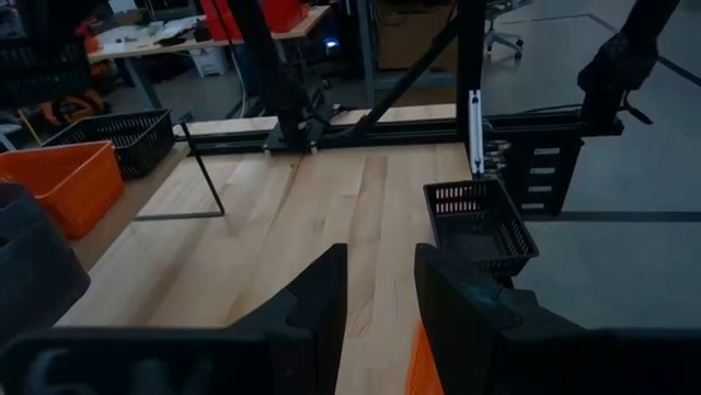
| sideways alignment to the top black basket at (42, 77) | left 12.3in |
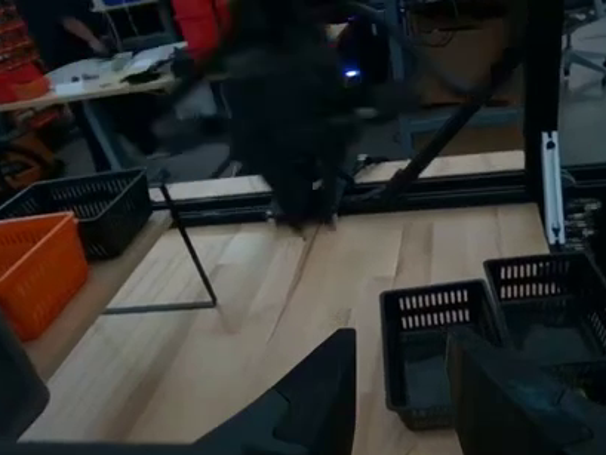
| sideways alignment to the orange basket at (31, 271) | left 11.4in |
